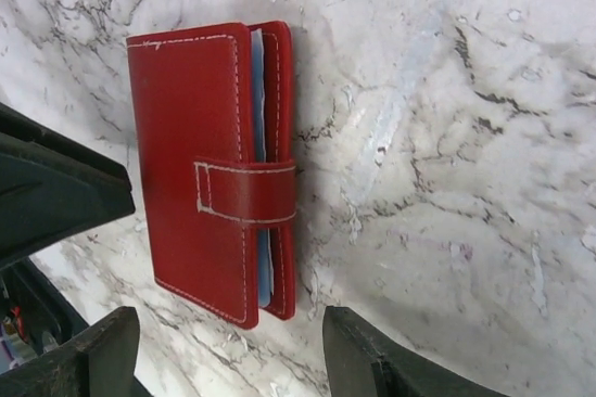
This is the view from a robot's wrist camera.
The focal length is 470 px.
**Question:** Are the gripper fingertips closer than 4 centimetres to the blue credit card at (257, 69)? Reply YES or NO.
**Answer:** NO.

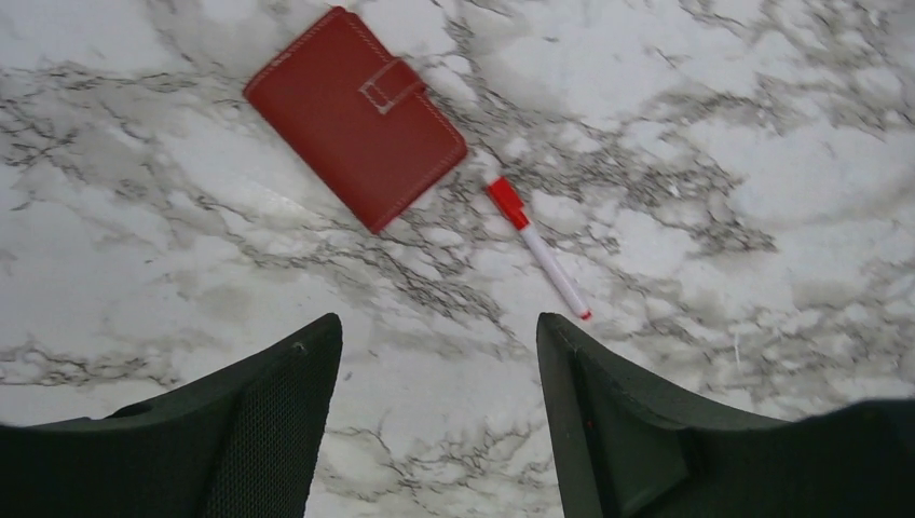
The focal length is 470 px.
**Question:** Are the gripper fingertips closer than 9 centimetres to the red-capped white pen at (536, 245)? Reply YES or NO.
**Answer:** NO.

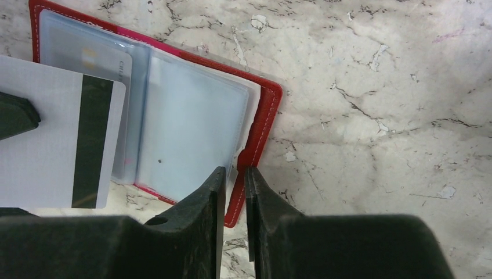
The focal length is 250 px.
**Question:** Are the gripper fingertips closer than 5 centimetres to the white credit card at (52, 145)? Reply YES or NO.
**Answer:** NO.

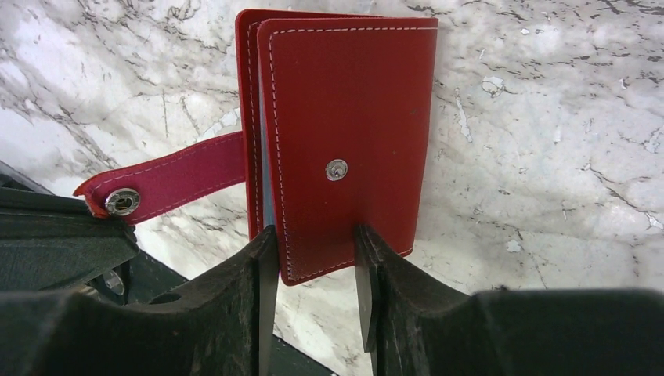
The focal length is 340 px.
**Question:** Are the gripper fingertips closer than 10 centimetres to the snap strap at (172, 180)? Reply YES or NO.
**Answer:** YES.

